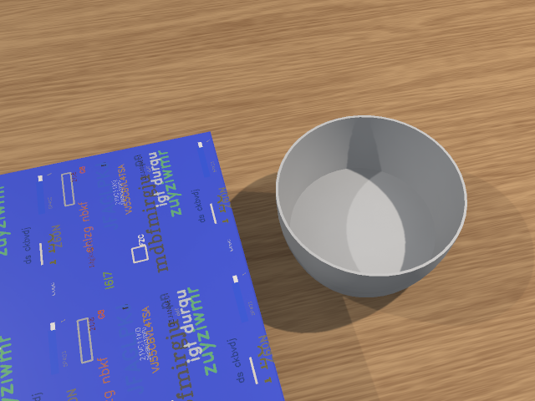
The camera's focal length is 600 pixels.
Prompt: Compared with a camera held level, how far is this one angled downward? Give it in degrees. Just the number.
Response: 58

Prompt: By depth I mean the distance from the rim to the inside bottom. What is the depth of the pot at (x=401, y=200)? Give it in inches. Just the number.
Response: 1.9

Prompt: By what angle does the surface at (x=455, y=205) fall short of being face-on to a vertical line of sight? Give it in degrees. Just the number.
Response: 84

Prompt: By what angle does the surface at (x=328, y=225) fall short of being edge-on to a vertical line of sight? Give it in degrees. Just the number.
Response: 90

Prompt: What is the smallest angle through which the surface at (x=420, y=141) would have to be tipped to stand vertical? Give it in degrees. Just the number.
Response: 2

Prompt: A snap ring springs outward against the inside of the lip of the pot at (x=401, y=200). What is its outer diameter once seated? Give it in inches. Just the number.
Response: 4.6

